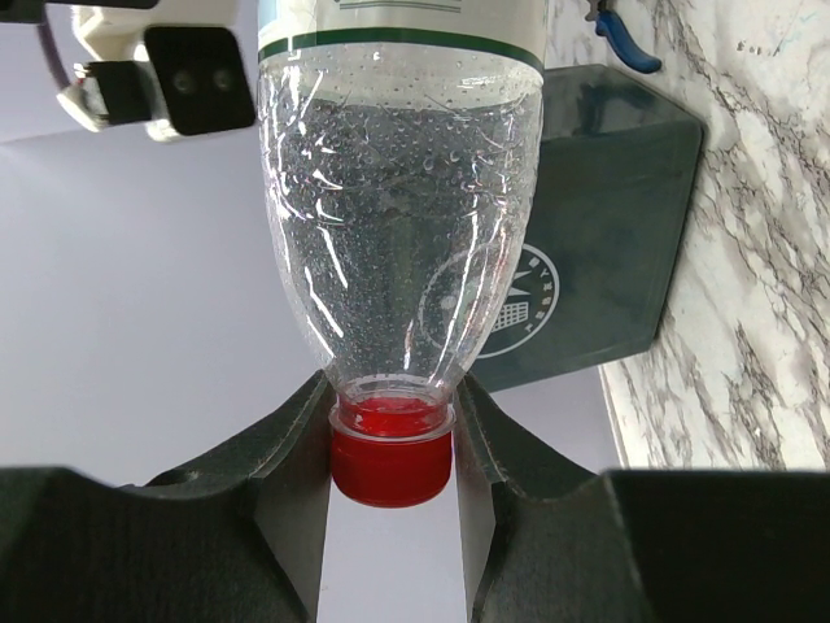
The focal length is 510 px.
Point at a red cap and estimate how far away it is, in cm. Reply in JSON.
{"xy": [384, 473], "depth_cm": 11.3}
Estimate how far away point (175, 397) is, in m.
0.738
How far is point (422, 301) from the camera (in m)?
0.101
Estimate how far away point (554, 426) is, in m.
0.766
